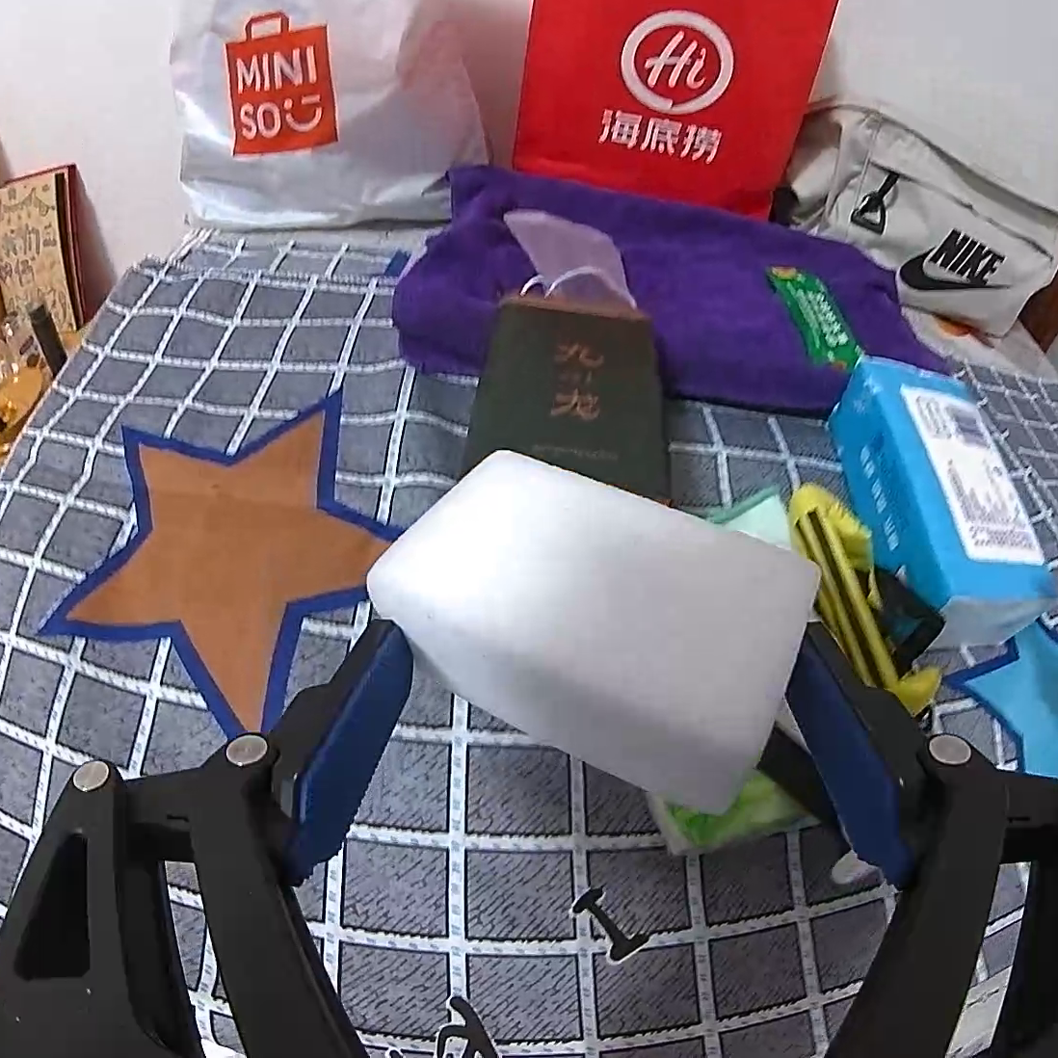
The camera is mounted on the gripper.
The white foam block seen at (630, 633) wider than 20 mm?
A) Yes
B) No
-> A) Yes
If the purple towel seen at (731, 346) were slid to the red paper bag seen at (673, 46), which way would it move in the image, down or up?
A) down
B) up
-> B) up
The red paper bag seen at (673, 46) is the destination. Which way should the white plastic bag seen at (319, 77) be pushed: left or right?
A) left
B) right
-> B) right
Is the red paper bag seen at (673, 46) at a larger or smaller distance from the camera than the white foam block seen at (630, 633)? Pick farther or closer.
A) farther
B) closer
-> A) farther
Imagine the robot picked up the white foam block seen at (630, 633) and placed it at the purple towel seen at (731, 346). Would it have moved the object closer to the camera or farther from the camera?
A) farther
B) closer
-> A) farther
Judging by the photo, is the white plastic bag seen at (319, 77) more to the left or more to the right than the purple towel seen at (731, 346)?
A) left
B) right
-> A) left
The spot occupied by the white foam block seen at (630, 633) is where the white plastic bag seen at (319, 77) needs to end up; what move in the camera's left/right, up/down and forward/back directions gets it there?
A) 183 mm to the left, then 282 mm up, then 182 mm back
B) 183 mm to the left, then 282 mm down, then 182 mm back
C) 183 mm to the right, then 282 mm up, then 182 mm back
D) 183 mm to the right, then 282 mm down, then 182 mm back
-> D) 183 mm to the right, then 282 mm down, then 182 mm back
